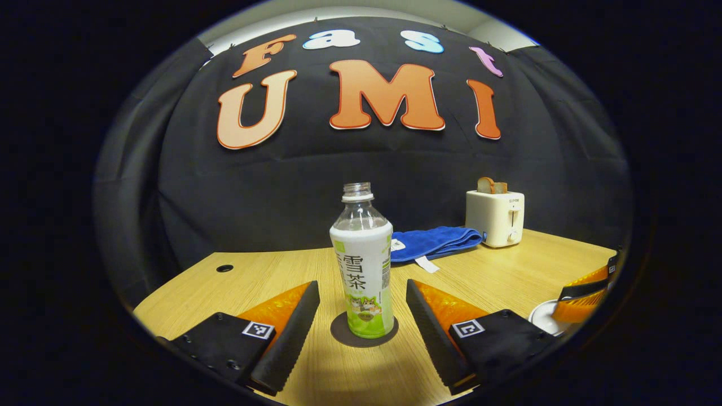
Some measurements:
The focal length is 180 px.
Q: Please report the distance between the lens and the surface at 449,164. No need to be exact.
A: 0.49 metres
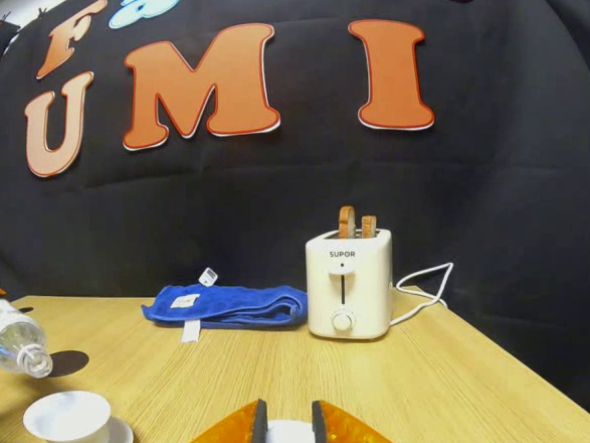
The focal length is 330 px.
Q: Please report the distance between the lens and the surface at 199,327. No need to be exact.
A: 0.52 metres
